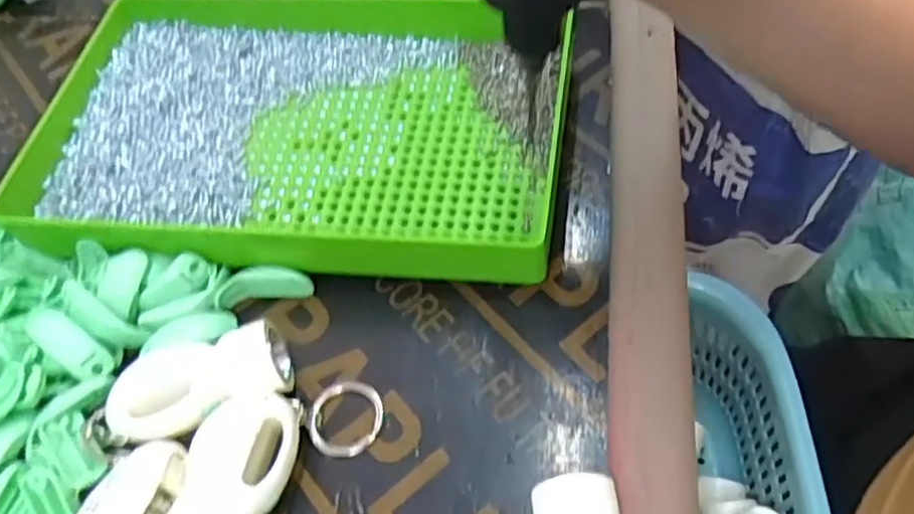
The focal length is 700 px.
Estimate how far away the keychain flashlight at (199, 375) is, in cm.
27.7
